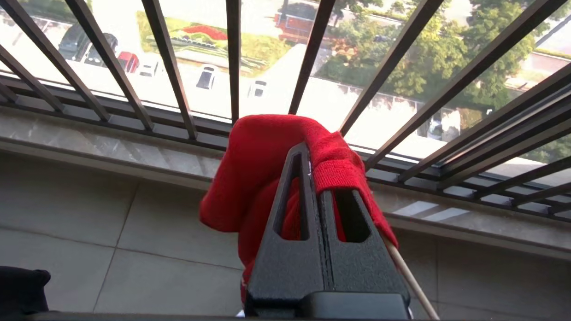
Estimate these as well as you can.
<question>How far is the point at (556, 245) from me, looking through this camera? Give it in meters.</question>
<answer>About 1.036 m.</answer>
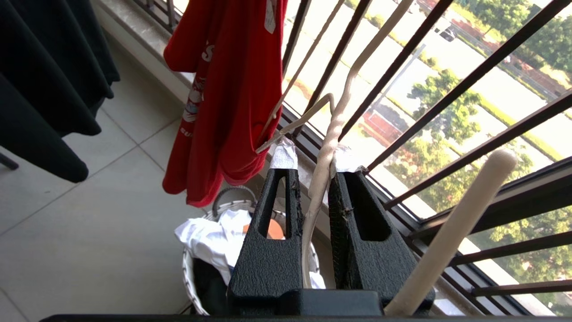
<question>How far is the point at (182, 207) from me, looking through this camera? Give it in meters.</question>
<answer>About 1.150 m.</answer>
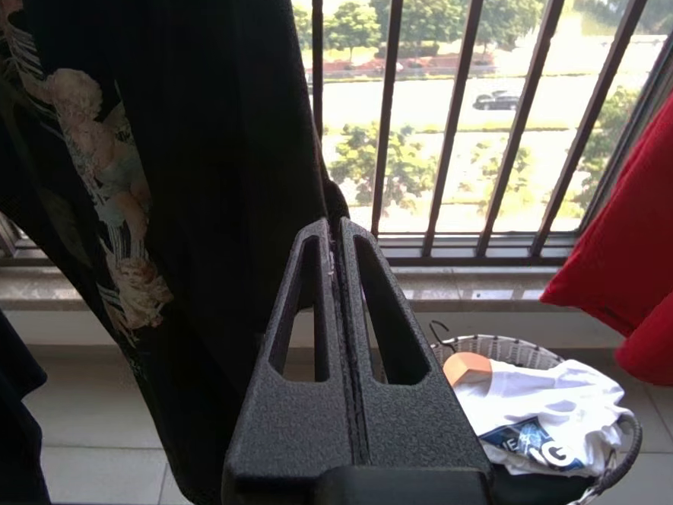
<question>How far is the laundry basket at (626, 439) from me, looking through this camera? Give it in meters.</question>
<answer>About 0.844 m.</answer>
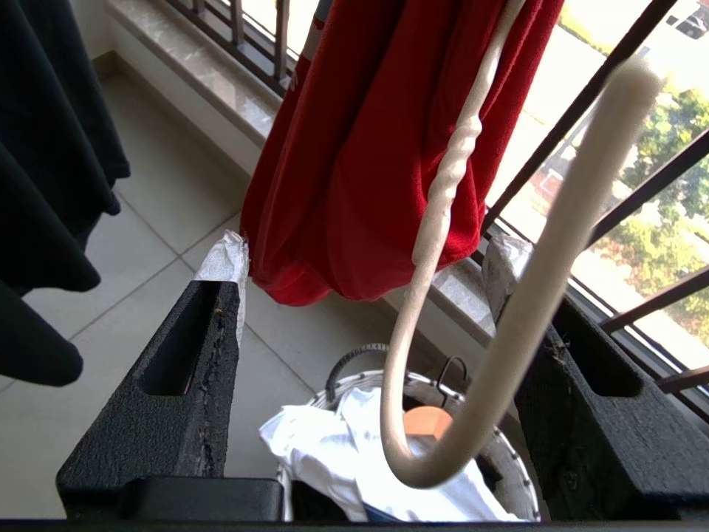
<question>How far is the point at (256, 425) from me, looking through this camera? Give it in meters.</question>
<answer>About 1.008 m.</answer>
